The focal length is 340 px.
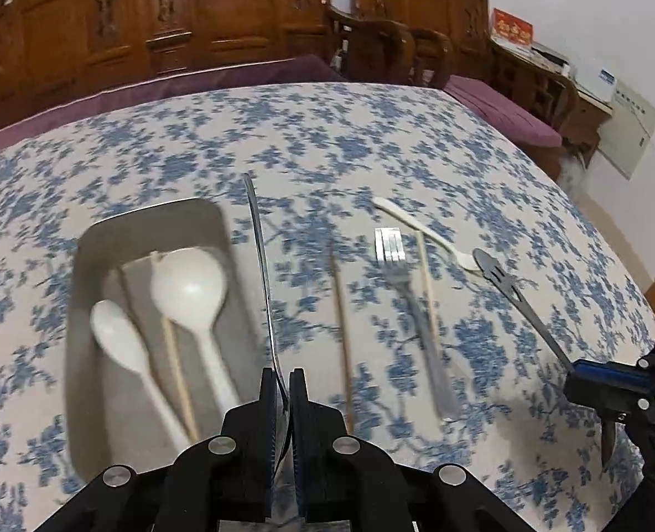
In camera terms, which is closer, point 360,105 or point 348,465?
point 348,465

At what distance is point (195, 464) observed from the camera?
6.7 cm

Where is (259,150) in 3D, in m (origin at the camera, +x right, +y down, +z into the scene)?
(-0.085, -0.151, 0.419)

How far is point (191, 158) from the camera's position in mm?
396

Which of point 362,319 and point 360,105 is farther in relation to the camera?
point 360,105

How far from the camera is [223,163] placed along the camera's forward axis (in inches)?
15.48

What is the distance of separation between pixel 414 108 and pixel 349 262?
0.451 meters

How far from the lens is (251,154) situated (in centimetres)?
41.3

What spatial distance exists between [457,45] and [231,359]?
1640mm

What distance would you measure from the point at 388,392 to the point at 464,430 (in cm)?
6.7

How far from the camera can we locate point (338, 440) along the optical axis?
0.264ft

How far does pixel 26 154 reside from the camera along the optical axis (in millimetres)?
408

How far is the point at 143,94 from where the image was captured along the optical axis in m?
0.841

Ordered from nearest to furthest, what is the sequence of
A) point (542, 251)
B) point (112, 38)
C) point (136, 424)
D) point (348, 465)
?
1. point (348, 465)
2. point (136, 424)
3. point (542, 251)
4. point (112, 38)

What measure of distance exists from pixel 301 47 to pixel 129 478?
1358mm

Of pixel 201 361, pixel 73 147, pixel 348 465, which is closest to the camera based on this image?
pixel 348 465

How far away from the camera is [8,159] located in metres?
0.391

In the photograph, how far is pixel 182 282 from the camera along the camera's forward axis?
0.786ft

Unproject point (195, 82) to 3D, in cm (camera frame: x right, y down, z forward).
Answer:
(-39.3, -58.8, 90.1)

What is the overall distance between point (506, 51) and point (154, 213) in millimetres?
1645

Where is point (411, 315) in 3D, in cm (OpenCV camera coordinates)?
(7.0, 4.0, 27.6)

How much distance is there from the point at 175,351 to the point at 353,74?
40.34 inches

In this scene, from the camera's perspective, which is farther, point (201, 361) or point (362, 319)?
point (362, 319)
